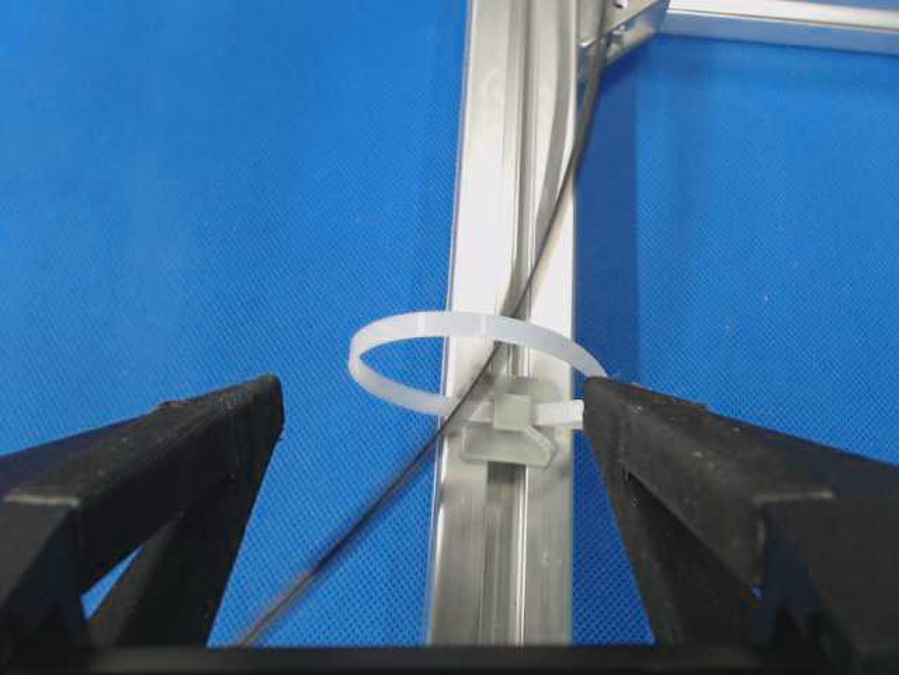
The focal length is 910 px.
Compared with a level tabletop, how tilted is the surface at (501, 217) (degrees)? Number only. 24
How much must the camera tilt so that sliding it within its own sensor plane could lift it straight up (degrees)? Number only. 65
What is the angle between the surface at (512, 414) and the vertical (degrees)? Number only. 83
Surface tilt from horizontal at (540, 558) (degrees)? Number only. 4
